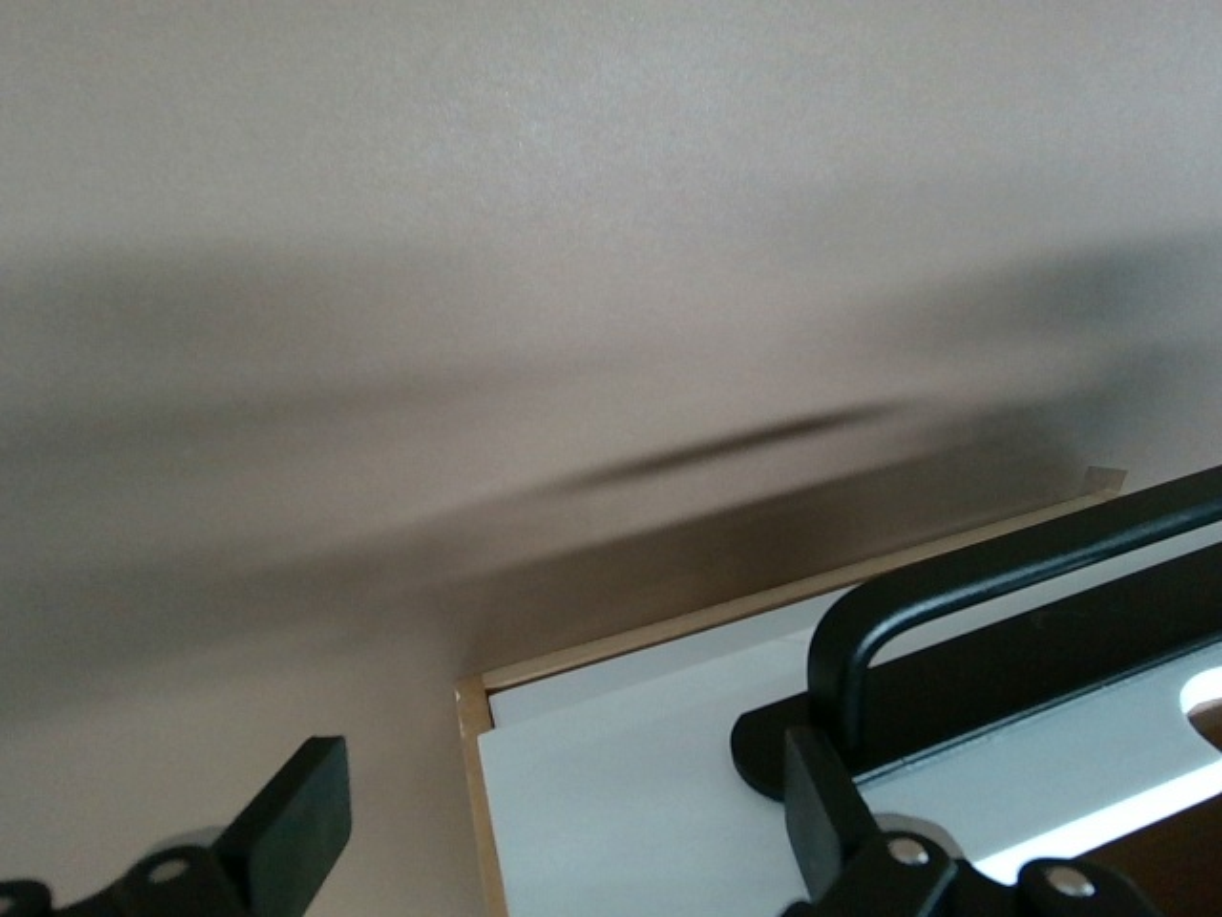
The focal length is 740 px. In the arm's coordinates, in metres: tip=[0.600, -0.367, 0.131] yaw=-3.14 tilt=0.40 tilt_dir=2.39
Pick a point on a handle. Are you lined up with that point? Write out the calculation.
Handle: at (953, 595)
Going straight down, the gripper lands at: (484, 510)
Error right in the picture ≈ 0.098 m
Error up in the picture ≈ 0.021 m (measured parallel to the ground, though from here the point appears below the landing spot)
Picture right, in the arm's axes = (cos(yaw), sin(yaw)) = (cos(-3.14), sin(-3.14)) = (-1.000, -0.002)
Picture up, in the arm's axes = (-sin(yaw), cos(yaw)) = (0.002, -1.000)
Move = error right * picture right + error up * picture up = 0.098 * (-1.000, -0.002) + 0.021 * (0.002, -1.000) = (-0.098, -0.021) m
Target = tip + move = (0.600, -0.367) + (-0.098, -0.021) = (0.502, -0.388) m
Length of the move = sqrt((-0.098)^2 + (-0.021)^2) = 0.100 m
Lined up (within 0.02 m)? 0.100 >= 0.02, so no
